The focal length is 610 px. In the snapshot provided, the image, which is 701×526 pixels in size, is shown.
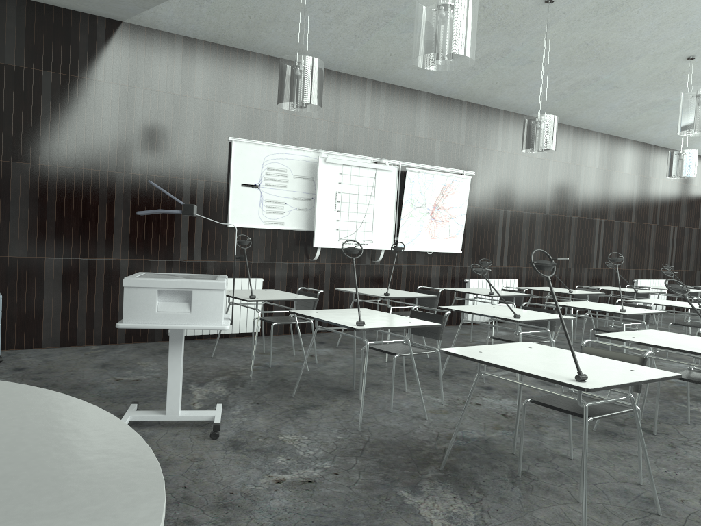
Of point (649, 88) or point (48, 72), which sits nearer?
point (48, 72)

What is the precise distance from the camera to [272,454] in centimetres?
335

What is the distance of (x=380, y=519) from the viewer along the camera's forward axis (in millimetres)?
2649

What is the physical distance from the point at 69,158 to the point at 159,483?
5499mm

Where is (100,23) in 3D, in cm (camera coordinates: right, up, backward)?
(-247, 236, -600)

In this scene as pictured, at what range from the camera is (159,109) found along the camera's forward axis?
20.8ft

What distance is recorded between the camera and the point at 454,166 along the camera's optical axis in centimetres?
869

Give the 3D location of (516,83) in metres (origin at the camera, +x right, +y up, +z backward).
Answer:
(2.29, 2.48, -8.38)

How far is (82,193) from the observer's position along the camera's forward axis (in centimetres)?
595

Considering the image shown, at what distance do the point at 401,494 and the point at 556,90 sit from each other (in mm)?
7383

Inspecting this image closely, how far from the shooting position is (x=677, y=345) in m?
3.66

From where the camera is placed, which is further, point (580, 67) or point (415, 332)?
point (580, 67)

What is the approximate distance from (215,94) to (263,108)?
1.94ft

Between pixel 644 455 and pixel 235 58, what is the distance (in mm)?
5742

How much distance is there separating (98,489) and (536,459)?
293 centimetres

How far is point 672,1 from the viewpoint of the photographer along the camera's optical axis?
6.88 m

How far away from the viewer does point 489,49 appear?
744 centimetres

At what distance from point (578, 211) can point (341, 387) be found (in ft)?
22.9

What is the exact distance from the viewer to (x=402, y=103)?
26.6 ft

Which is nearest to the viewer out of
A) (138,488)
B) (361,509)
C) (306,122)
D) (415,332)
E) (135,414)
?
(138,488)

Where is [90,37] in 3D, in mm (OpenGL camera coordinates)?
(-2551, 2209, -5945)

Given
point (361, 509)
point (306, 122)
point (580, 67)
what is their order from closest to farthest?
point (361, 509) < point (306, 122) < point (580, 67)

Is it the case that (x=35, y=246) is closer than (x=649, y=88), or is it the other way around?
(x=35, y=246)
